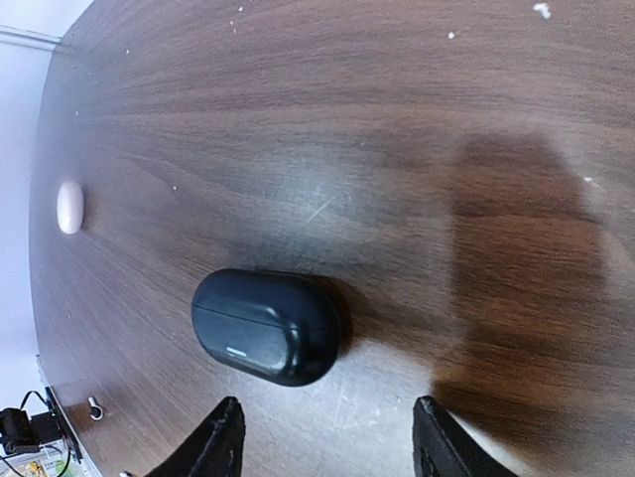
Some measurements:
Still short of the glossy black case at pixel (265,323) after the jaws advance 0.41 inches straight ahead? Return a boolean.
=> true
